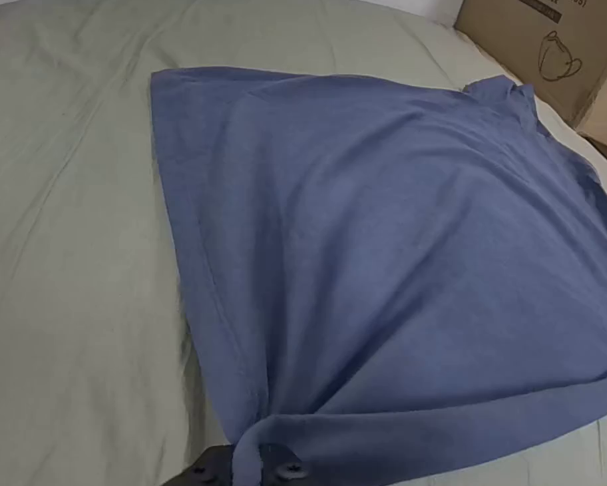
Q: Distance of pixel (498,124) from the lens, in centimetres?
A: 47.7 cm.
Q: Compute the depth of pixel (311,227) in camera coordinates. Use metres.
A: 0.269 m.
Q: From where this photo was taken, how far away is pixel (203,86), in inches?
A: 15.1 in.
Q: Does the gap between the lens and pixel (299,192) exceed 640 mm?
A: Nope.
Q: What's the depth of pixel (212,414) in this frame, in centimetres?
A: 17.9 cm.
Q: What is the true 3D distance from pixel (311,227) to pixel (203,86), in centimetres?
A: 22.6 cm.
